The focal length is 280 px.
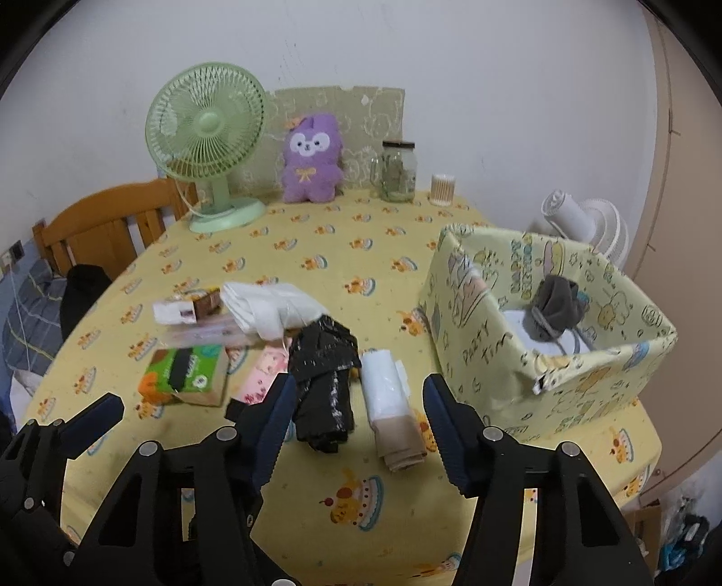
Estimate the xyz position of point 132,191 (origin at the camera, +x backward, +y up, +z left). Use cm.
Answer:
(-56.2, 34.9, 66.9)

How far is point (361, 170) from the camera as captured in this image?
0.644 metres

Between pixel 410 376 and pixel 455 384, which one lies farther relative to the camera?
pixel 410 376

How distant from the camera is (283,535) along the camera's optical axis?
0.120m

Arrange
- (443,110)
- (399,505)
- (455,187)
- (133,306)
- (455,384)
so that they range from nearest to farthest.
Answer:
1. (399,505)
2. (455,384)
3. (133,306)
4. (443,110)
5. (455,187)

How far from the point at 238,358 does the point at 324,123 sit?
0.553 m

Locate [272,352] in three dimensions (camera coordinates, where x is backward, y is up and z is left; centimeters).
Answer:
(-22.5, -3.6, 7.3)

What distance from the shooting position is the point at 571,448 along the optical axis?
58mm

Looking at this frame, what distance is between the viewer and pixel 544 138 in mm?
562

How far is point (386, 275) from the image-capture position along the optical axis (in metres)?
0.343

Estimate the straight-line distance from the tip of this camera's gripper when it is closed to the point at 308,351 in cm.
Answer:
7.7

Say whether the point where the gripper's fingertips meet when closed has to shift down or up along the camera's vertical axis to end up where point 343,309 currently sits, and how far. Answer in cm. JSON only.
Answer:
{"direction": "up", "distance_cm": 3.6}

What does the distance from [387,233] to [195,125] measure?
36.8 cm

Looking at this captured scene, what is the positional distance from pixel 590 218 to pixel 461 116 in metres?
0.444

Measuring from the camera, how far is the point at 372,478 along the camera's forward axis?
0.154 metres

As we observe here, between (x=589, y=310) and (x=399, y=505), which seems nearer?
(x=399, y=505)

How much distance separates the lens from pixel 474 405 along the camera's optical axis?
0.472ft

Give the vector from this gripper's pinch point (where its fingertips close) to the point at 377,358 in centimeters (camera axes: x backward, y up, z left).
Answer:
(-8.0, -0.1, -1.3)

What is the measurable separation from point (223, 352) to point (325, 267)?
0.183m

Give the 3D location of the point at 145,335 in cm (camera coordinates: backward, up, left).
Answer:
(-24.8, -2.9, 24.2)

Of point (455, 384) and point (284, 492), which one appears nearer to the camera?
point (284, 492)

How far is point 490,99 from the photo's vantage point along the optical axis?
1.679ft

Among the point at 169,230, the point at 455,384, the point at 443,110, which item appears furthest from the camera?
the point at 443,110

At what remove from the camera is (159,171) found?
566mm

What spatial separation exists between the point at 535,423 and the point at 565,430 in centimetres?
7.4

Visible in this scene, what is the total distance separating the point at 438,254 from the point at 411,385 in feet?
0.357

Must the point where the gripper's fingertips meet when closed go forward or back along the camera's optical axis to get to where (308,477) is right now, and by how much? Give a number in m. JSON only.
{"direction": "forward", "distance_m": 0.024}
